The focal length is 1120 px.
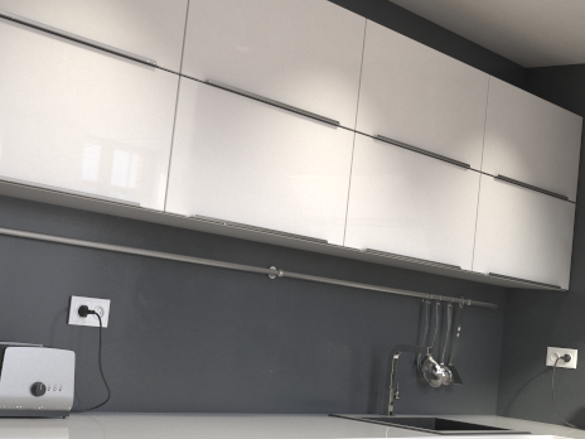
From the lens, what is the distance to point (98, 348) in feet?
11.2

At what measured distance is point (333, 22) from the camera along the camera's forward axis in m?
3.72

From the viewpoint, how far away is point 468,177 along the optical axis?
14.3 ft

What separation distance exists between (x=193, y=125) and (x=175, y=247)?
1.77ft

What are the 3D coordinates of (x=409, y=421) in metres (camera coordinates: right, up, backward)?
(0.46, -0.80, -4.41)

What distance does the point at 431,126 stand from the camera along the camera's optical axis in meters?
4.17

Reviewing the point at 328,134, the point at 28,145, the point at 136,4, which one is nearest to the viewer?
the point at 28,145

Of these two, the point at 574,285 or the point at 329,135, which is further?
the point at 574,285

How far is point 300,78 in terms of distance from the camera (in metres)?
3.60

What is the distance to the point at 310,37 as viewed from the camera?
3.64 meters

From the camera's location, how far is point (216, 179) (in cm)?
332

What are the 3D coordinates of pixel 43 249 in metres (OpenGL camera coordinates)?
(-0.72, -0.09, -3.25)

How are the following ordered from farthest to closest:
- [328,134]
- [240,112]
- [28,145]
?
[328,134]
[240,112]
[28,145]

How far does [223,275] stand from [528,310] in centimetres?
189

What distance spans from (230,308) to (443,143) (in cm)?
106

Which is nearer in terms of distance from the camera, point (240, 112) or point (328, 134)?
point (240, 112)

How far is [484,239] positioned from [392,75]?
0.87 m

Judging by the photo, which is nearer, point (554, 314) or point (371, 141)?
point (371, 141)

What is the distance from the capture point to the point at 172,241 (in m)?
3.62

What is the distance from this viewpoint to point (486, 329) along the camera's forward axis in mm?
5094

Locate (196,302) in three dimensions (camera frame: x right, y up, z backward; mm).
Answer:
(-319, -274, -3710)

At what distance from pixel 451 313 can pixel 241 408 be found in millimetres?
1348

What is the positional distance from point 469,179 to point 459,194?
0.09 m
